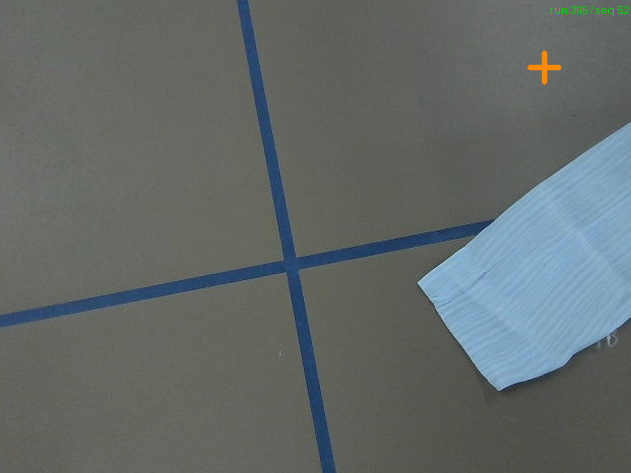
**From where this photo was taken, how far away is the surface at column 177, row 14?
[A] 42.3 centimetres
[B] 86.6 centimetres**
[A]

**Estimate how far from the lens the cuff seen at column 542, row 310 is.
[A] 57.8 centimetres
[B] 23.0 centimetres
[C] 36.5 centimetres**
[C]

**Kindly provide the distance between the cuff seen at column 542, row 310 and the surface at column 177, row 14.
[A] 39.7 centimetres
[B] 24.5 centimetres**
[A]

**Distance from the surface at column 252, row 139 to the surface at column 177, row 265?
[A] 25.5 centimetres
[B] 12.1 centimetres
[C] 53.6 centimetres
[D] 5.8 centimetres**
[B]

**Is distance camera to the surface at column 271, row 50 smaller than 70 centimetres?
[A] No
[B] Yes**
[B]

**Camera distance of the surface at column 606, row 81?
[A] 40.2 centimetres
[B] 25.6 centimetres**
[A]

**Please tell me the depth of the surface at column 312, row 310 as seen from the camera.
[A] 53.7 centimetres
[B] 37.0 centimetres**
[B]

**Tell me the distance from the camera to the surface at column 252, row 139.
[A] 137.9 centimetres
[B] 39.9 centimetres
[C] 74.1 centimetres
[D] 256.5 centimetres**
[B]

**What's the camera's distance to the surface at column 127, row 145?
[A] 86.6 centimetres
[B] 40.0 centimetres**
[B]

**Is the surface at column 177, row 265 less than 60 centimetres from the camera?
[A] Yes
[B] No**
[A]

